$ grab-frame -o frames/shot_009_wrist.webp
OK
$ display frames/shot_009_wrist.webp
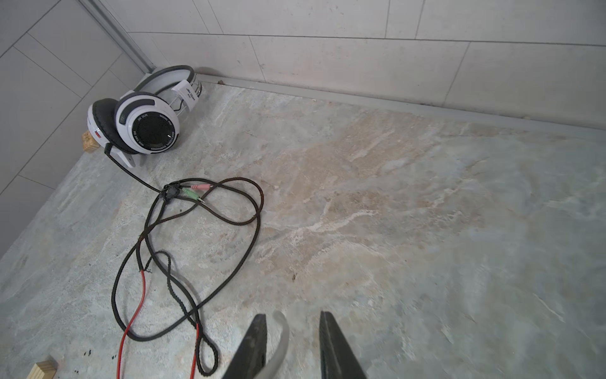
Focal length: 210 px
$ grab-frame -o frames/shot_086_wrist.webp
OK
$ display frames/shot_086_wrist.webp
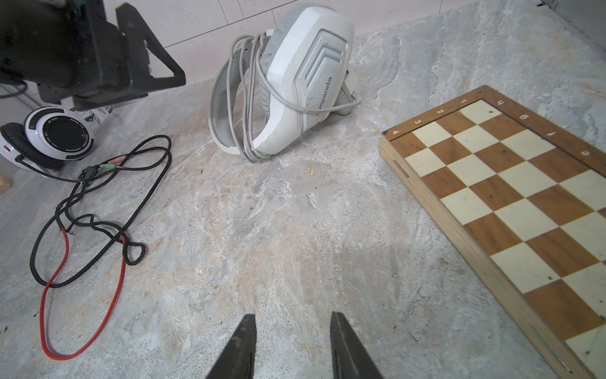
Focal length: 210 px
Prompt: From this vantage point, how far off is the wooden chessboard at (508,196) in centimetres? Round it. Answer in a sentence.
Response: The wooden chessboard at (508,196) lies at roughly 17 cm from the camera.

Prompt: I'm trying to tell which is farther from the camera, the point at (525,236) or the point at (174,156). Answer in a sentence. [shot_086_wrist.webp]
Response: When the point at (525,236) and the point at (174,156) are compared by camera distance, the farther is the point at (174,156).

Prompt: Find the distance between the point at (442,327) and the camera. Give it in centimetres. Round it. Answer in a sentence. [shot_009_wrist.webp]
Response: From where the picture was taken, the point at (442,327) is about 22 cm away.

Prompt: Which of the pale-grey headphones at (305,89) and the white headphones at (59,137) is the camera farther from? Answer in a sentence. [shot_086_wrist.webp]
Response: Of the pale-grey headphones at (305,89) and the white headphones at (59,137), the one farther from the camera is the white headphones.

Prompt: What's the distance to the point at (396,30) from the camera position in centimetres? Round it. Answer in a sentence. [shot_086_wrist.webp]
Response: The range from the camera to the point at (396,30) is 39 cm.

